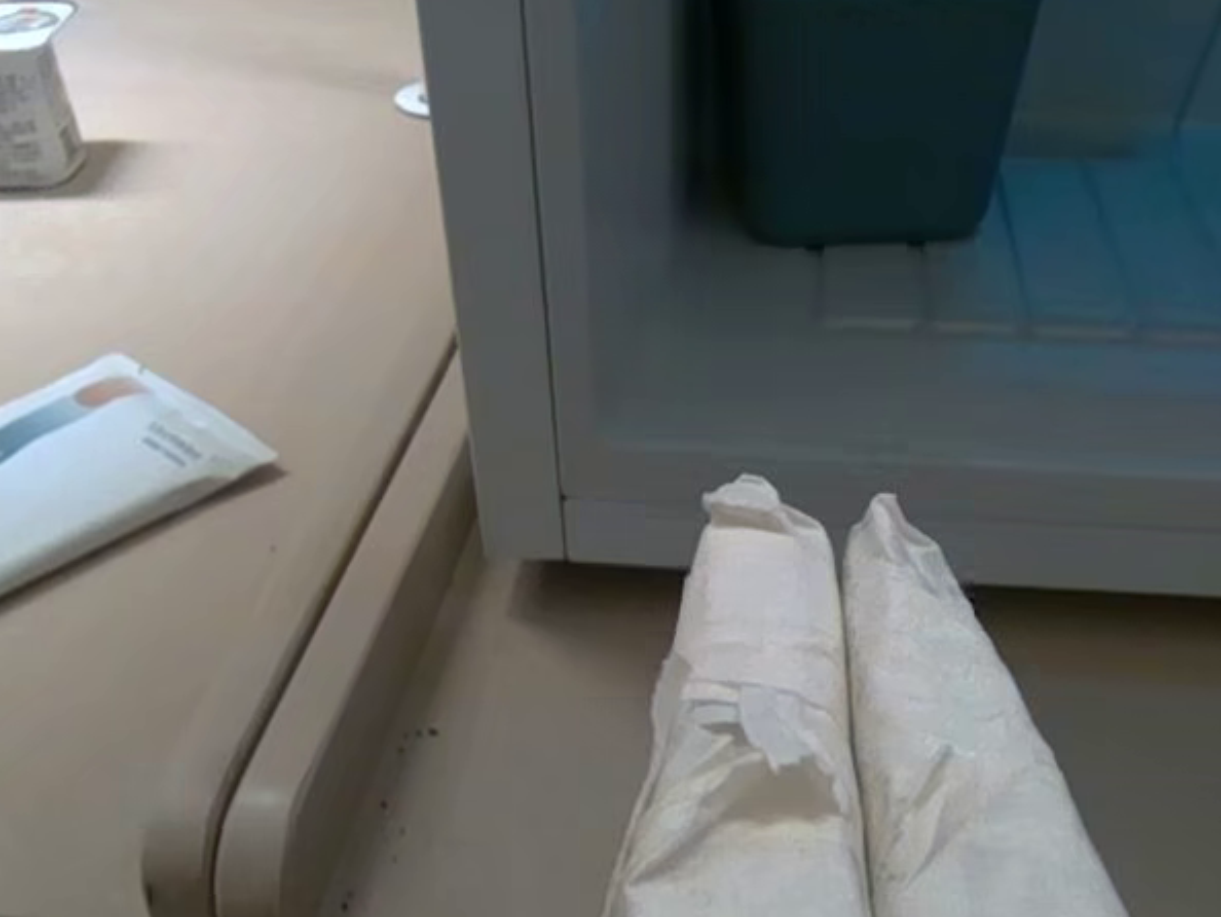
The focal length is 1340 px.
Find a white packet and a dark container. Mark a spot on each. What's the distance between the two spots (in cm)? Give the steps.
White packet: pixel (13, 490), depth ≈ 39.4 cm
Dark container: pixel (870, 75), depth ≈ 37.0 cm
Difference in the image plane ≈ 27.6 cm
Depth difference = 39.4 - 37.0 = 2.4 cm
Distance = √(difference in the image plane² + depth difference²) = √(27.6² + 2.4²) = 27.7 cm
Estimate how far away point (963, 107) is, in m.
0.380
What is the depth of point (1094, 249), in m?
0.409
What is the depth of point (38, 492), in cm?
39.2
